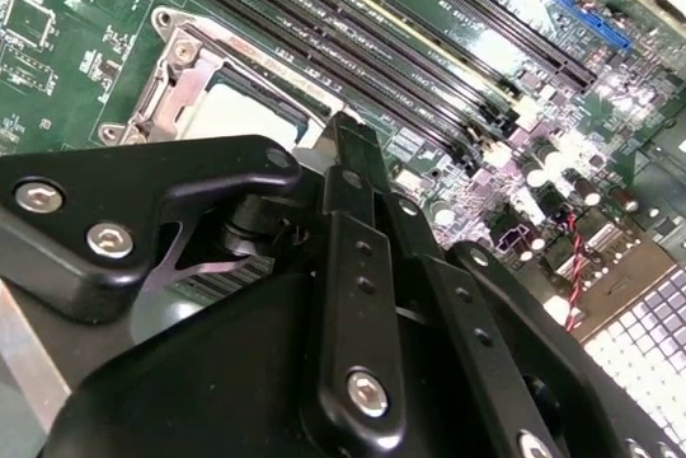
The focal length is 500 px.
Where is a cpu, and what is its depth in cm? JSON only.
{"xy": [244, 112], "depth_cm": 19.6}
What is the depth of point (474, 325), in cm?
8.6
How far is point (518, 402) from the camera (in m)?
0.073
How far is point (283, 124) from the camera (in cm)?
19.8
